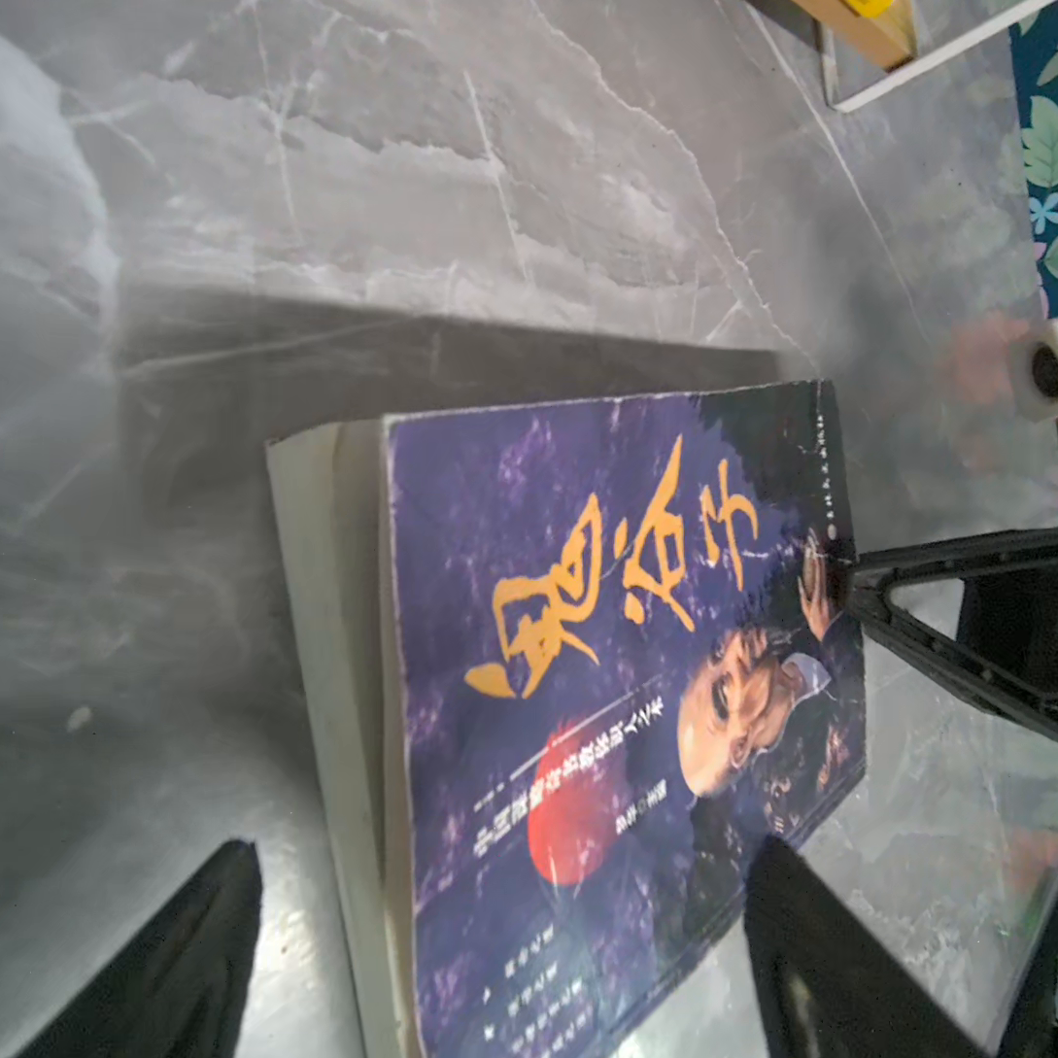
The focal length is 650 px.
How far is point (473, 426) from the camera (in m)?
0.12
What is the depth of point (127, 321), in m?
0.11
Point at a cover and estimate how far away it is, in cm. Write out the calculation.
Pixel: (634, 653)
Endpoints: (615, 399), (648, 1010)
Size in the image = √((648 - 615)² + (1010 - 399)²) = 612 px
Real size ≈ 13.8 cm
Distance from the camera = focal length · real size / size in the image = 650 · 13.8 / 612 = 14.7 cm
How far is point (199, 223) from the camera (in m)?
0.12
